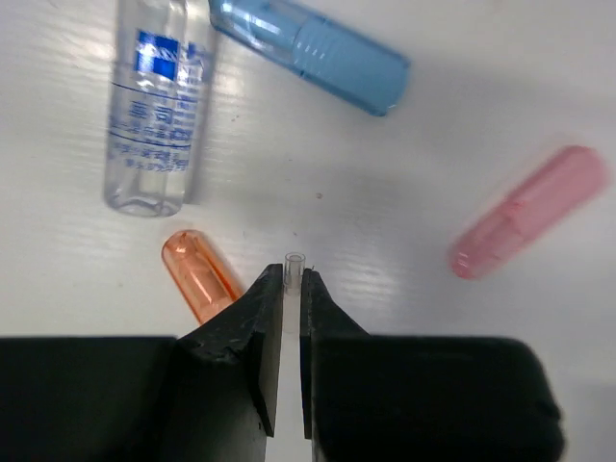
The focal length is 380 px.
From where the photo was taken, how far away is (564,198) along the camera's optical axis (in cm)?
18.0

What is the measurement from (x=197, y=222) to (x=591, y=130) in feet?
0.645

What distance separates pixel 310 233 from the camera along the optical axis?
18.9cm

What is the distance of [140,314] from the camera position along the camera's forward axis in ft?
0.649

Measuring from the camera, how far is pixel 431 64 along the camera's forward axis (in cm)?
16.6

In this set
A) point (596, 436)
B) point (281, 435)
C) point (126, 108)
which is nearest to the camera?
point (126, 108)

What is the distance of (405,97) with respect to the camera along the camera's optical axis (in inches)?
6.70

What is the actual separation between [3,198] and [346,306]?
174 millimetres

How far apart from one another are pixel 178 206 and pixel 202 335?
0.097 m

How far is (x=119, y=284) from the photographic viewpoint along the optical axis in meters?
0.191

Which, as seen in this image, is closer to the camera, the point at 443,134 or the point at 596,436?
the point at 443,134

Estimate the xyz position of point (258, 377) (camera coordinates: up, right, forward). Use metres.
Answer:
(-0.026, -0.009, 0.068)

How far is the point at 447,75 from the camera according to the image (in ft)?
0.552

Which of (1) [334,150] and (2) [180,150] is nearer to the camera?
(2) [180,150]

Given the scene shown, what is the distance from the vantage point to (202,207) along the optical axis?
181 millimetres

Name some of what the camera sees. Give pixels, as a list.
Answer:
- thin clear tube (295, 262)

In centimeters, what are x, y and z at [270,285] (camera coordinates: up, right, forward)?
(-1.6, -1.2, 11.9)

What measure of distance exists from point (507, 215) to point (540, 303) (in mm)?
68
